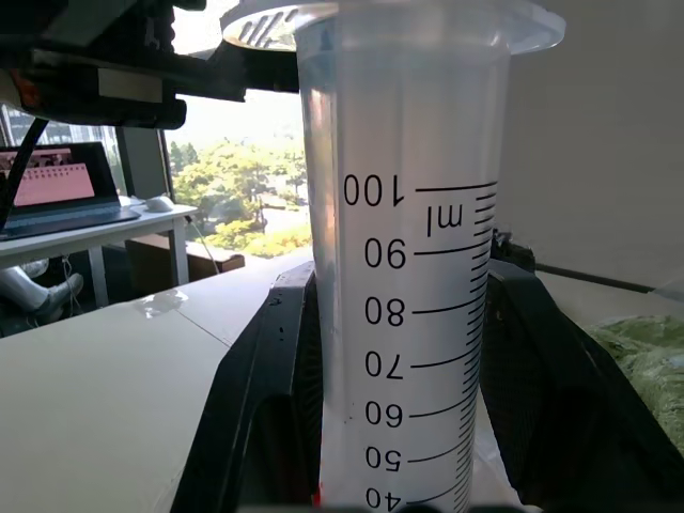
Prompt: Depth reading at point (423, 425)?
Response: 3.1 inches

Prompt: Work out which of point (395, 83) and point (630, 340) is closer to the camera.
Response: point (395, 83)

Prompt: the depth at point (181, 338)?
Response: 18.4 inches

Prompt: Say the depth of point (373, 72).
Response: 2.4 inches

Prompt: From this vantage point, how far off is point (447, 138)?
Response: 2.5 inches

